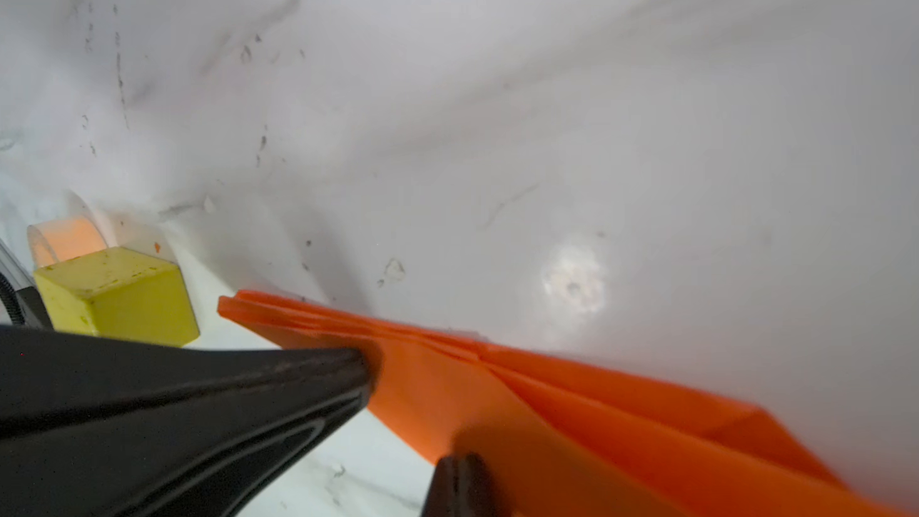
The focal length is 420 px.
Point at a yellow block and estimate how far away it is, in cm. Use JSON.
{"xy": [114, 293], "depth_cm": 14.0}
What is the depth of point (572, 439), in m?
0.073
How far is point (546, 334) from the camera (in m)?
0.074
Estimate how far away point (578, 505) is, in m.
0.075
